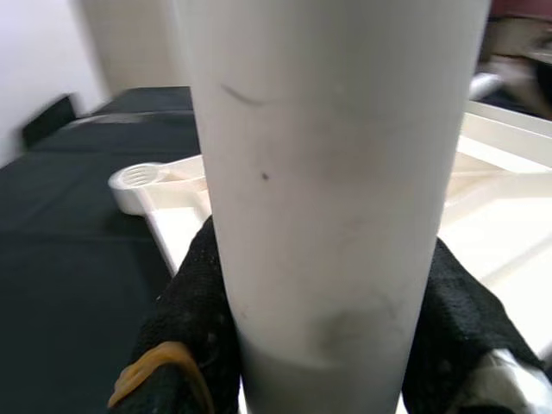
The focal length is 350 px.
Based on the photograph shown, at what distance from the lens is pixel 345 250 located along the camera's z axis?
0.050 meters

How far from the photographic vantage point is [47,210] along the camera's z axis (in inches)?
14.80

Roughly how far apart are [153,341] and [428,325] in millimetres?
45

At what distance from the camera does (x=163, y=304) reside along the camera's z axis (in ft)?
0.197

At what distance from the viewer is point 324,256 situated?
0.164ft

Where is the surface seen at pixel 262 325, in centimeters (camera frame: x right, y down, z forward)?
(-0.2, 1.9, 5.5)

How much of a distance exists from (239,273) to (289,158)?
0.020 meters

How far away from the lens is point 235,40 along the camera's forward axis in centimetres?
4.7

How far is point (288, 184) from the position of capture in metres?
0.049

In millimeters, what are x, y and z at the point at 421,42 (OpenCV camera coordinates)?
(19, -21, 45)

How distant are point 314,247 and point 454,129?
0.093 feet

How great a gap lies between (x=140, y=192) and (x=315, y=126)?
1.000ft

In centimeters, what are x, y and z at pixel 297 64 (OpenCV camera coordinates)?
(0.3, -1.9, 4.6)

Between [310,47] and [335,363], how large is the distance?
0.154 ft

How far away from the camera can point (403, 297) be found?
0.053 meters

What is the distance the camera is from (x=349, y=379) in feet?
0.185

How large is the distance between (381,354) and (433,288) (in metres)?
0.015

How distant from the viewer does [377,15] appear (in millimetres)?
43
